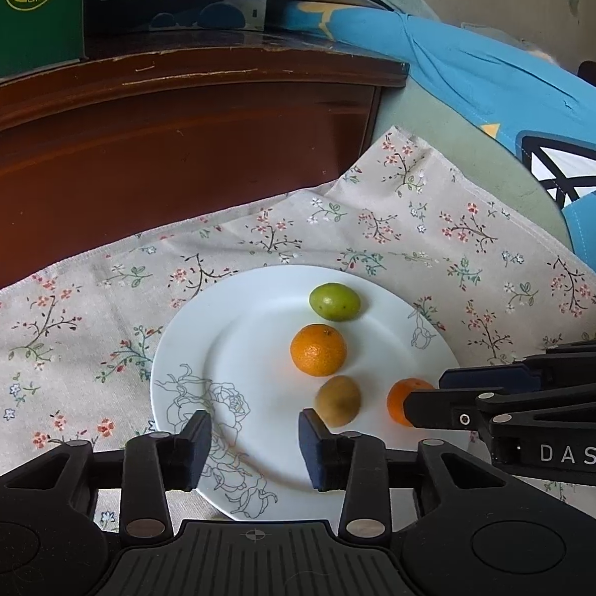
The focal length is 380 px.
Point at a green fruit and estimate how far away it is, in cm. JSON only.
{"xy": [333, 300], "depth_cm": 25.7}
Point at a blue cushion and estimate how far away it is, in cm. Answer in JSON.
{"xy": [532, 112], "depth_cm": 21.5}
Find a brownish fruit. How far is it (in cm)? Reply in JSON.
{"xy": [339, 401], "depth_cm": 21.2}
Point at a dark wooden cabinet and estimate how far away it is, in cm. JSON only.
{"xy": [135, 161], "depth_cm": 25.5}
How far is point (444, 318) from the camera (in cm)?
29.5
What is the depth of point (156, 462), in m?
0.085
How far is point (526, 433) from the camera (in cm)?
9.8
